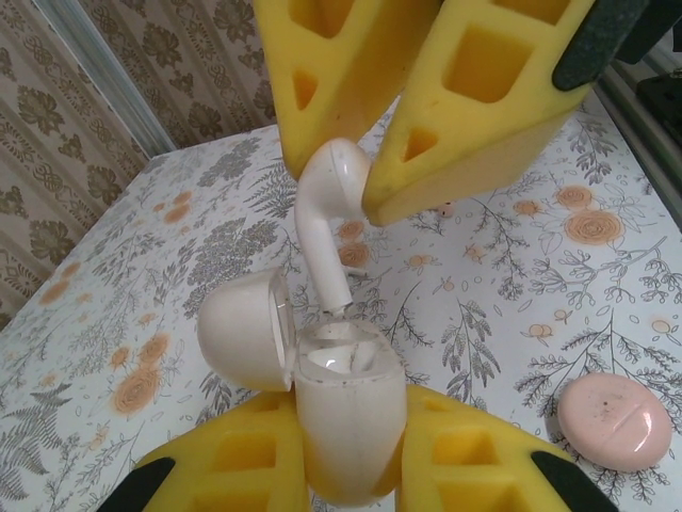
farther one between the charging case located at (351, 460) and point (41, 147): Point (41, 147)
the charging case located at (351, 460)–the earbud located at (318, 219) distance: 4.1 centimetres
point (526, 64) to point (663, 176) straight line: 36.2 centimetres
closer to camera (the earbud located at (318, 219) vs point (460, 305)): The earbud located at (318, 219)
estimated depth of point (526, 64): 6.1 centimetres
